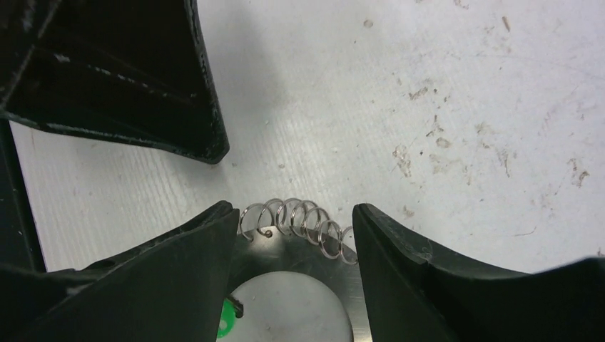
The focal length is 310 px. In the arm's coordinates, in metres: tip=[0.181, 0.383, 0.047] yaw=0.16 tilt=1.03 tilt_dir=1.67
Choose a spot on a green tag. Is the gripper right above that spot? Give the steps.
Green tag: pixel (227, 328)
Going straight down, the gripper lands at: (287, 211)
Offset right in the picture ≈ -0.034 m
Offset up in the picture ≈ -0.067 m
Picture right, in the arm's axes = (cos(yaw), sin(yaw)) = (cos(0.16), sin(0.16)) = (0.987, 0.159)
Picture up, in the arm's axes = (-sin(yaw), cos(yaw)) = (-0.159, 0.987)
Move = offset right × picture right + offset up × picture up = -0.034 × (0.987, 0.159) + (-0.067) × (-0.159, 0.987) = (-0.023, -0.072) m
New position = tip + move = (0.181, 0.383) + (-0.023, -0.072) = (0.158, 0.311) m
Distance to move = √((-0.023)² + (-0.072)²) = 0.076 m
Lined up (within 0.02 m)? 0.076 ≥ 0.02, so no
